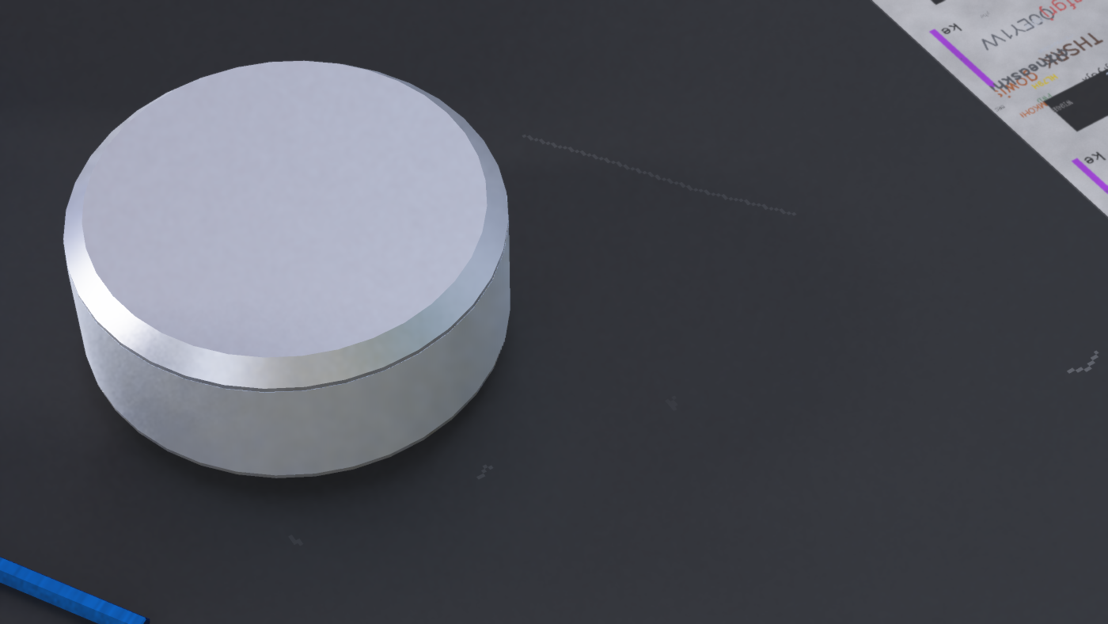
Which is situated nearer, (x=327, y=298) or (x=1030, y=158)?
(x=327, y=298)

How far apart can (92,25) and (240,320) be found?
0.129 metres

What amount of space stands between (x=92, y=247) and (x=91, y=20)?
0.351 ft

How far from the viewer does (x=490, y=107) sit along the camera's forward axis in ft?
1.789

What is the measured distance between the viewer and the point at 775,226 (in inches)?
20.59

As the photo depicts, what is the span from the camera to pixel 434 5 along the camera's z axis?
566mm

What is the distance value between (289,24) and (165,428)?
0.124m

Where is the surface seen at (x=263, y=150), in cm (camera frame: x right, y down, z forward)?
(-5.6, -3.1, 48.8)

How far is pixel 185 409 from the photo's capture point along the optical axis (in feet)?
1.525

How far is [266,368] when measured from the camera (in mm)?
454

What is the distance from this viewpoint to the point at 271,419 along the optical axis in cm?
46.1

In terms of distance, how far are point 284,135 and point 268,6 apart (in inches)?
3.28

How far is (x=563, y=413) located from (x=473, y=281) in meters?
0.037

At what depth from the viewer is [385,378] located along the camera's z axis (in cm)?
46.1

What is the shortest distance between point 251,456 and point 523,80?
122 millimetres

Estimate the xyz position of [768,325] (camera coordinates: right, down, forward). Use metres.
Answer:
(0.043, 0.003, 0.506)

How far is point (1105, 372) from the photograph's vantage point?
0.498m

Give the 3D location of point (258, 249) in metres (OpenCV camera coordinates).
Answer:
(-0.055, -0.012, 0.471)

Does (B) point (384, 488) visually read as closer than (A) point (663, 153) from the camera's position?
Yes

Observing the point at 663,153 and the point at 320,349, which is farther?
the point at 663,153

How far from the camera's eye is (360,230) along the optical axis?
18.68 inches
